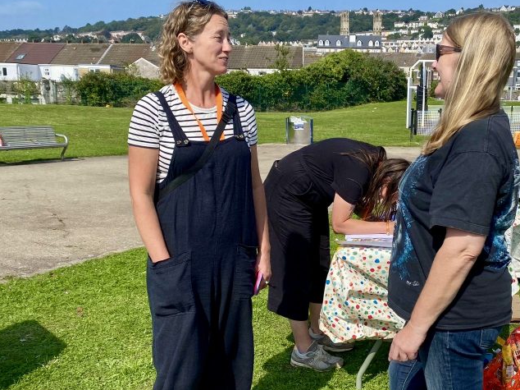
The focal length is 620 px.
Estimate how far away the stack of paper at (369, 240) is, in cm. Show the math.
Edges: (338, 243), (392, 245)
Actual span ≈ 32.2 cm
Span in pixels = sqrt((392 - 338)^2 + (245 - 243)^2) = 54 px
Depth = focal length * actual span / span in pixels = 620 * 32.2 / 54 = 369.7 cm
